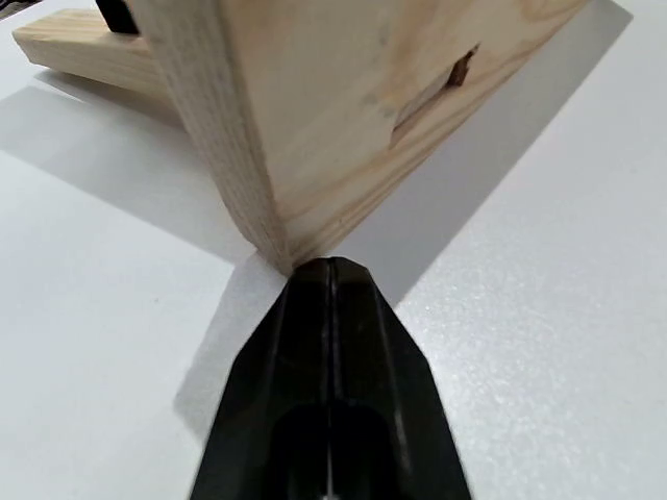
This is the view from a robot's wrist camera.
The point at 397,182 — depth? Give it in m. 0.116 metres
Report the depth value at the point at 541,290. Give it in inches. 3.7 inches
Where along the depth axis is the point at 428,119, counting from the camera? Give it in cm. 10.8 centimetres
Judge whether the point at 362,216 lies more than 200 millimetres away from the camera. No
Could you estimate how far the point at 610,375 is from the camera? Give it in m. 0.080 metres
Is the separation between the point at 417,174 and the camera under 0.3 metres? Yes
